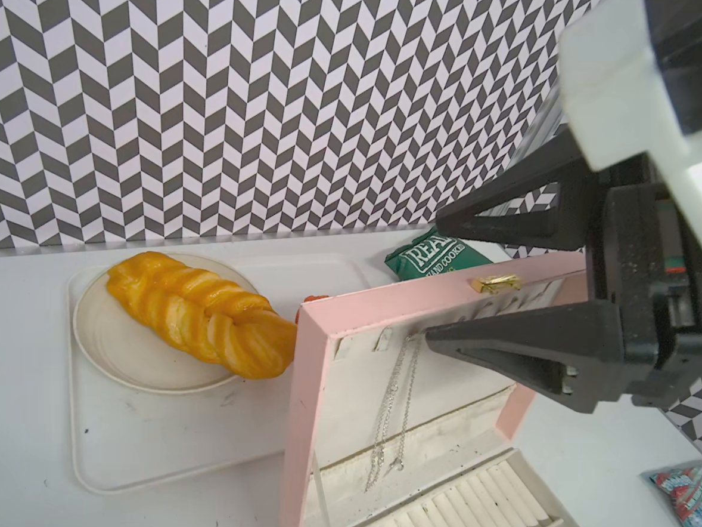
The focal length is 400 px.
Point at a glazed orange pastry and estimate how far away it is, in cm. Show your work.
Pixel: (211, 320)
Edges: (183, 351), (219, 276)
Size in the image = √((219 - 183)² + (351 - 276)²) = 83 px
True size ≈ 8.8 cm
Distance from the camera = focal length · true size / size in the image = 400 · 8.8 / 83 = 42.4 cm
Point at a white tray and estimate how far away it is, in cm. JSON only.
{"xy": [143, 440], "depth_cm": 36.7}
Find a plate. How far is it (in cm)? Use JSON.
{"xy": [120, 345], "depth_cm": 42.5}
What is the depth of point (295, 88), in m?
0.516
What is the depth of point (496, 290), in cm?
22.6
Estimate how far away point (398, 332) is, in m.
0.206
